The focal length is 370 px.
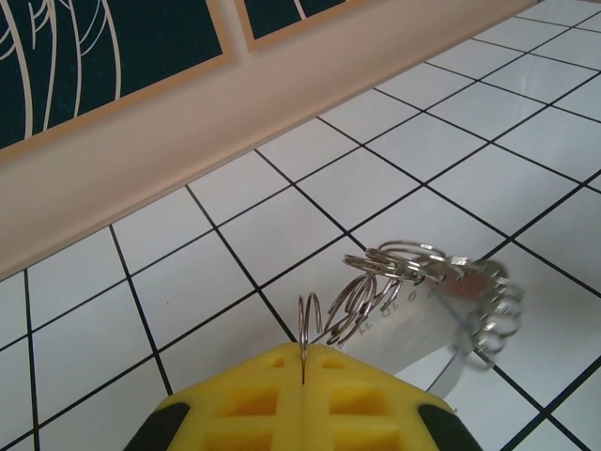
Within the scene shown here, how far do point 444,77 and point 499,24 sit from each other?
0.19 m

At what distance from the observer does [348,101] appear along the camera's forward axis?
1.728 feet

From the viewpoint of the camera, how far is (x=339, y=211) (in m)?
0.38

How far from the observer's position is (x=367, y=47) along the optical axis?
1.772 feet

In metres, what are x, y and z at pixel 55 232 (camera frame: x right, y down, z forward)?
(-0.291, 0.006, 0.441)

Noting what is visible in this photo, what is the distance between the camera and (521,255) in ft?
1.00

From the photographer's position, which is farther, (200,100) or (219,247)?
(200,100)

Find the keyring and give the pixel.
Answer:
(413, 272)

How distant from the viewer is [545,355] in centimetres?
24.9

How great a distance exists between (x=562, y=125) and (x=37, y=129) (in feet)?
1.84

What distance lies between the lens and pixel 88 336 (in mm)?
333

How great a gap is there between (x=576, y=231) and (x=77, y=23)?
1.614 ft

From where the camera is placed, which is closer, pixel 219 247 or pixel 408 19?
pixel 219 247

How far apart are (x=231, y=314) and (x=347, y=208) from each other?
0.16 m

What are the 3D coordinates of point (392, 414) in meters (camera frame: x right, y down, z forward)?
(0.016, 0.031, 0.062)

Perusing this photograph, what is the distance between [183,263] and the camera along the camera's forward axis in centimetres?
37.2

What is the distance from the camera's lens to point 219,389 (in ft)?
0.23
